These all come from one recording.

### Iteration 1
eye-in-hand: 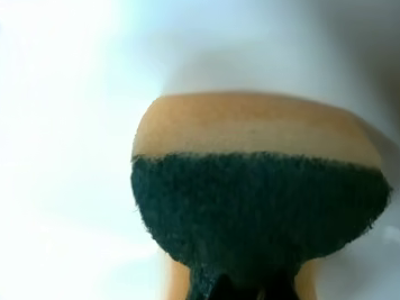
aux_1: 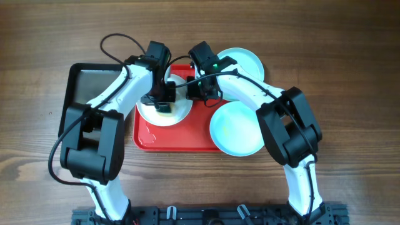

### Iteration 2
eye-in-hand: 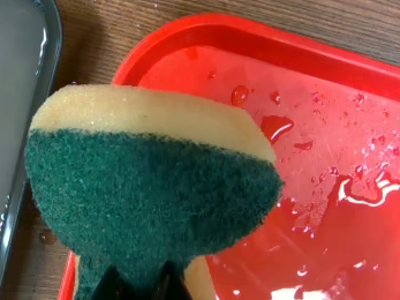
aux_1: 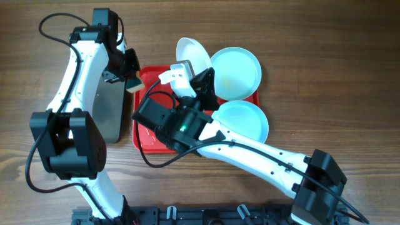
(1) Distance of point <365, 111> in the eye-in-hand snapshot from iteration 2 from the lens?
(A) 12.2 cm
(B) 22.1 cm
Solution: B
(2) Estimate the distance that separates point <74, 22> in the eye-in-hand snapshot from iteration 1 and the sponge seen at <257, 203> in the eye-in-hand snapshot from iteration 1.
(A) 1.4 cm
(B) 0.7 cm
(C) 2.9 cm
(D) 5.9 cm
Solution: D
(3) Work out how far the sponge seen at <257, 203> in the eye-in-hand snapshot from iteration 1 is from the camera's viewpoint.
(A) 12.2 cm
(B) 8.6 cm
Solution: B
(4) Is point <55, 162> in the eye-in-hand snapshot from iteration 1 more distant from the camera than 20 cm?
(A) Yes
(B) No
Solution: B
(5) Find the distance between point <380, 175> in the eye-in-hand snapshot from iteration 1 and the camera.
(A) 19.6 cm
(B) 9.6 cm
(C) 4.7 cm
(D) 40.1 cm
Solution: B
